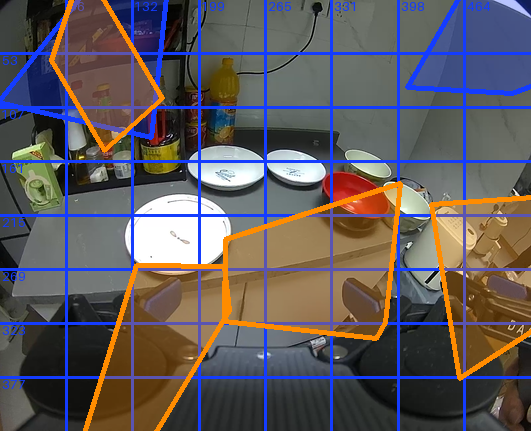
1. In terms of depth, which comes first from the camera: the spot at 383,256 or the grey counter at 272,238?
grey counter at 272,238
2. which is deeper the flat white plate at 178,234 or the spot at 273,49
spot at 273,49
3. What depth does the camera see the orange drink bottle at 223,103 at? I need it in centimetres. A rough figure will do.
59
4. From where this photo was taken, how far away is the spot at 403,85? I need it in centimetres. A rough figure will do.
79
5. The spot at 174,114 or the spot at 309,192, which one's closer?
spot at 174,114
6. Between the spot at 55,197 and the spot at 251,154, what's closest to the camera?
spot at 55,197
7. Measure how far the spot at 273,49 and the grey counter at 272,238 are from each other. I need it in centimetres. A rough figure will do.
55
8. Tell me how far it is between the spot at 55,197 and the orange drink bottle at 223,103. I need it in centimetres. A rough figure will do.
49
